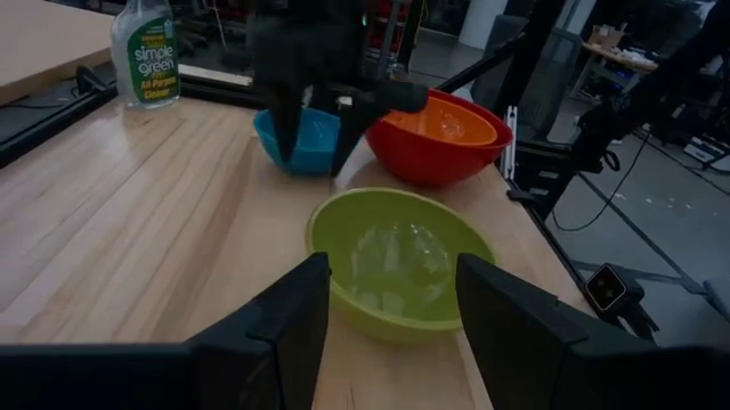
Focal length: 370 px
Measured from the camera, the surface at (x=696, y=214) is 3.1 m away.
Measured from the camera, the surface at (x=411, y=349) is 0.3 m away.
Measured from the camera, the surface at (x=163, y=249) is 0.4 m away.
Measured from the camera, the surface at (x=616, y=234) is 2.5 m away.
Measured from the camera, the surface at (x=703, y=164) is 4.0 m away.
